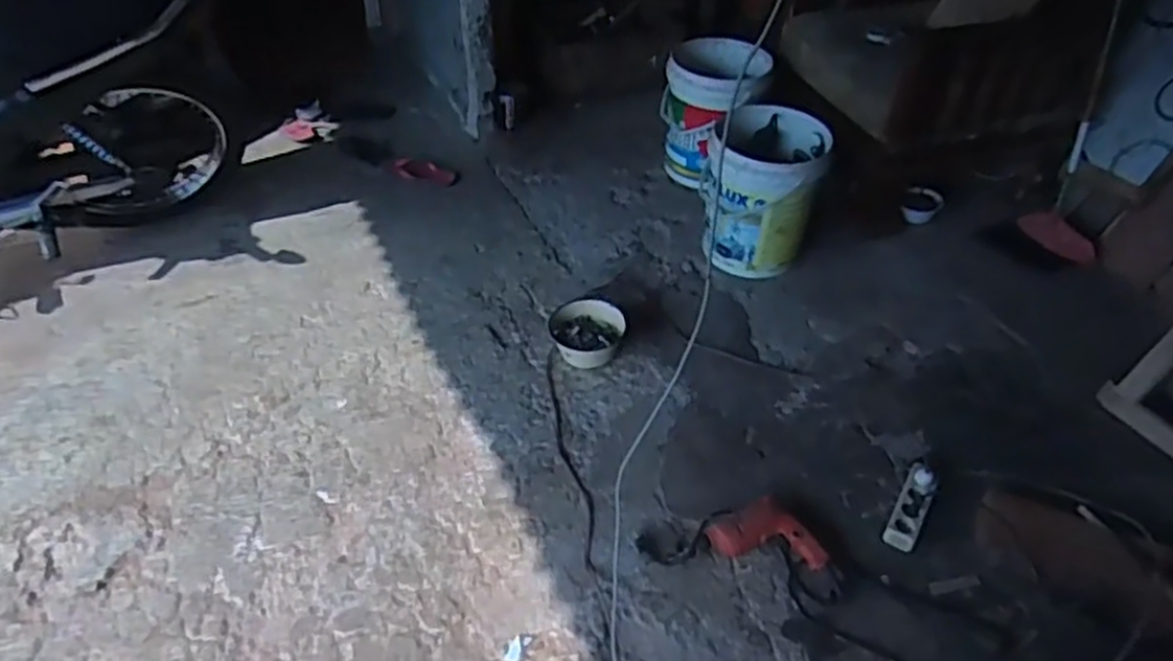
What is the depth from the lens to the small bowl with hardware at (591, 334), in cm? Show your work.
Edge pixels: (548, 328), (626, 328)
True size across the view ≈ 19.0 cm
Size in pixels = 626 − 548 = 78 px
Focal length ≈ 790 px
Depth = focal length × true size ÷ size in pixels = 790 × 19.0 ÷ 78 = 192.4 cm
